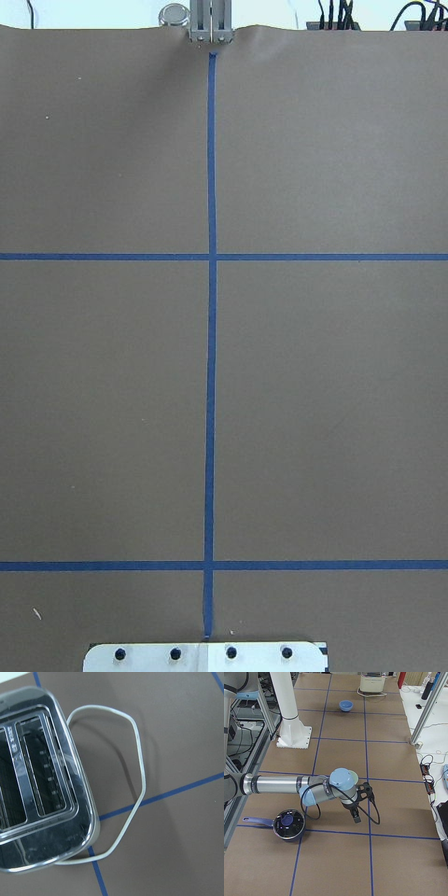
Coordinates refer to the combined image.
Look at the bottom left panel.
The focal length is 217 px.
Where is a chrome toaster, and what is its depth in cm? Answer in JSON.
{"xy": [24, 779], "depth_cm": 29.5}
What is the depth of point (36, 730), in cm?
33.5
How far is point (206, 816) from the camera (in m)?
0.441
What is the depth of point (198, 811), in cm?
44.5
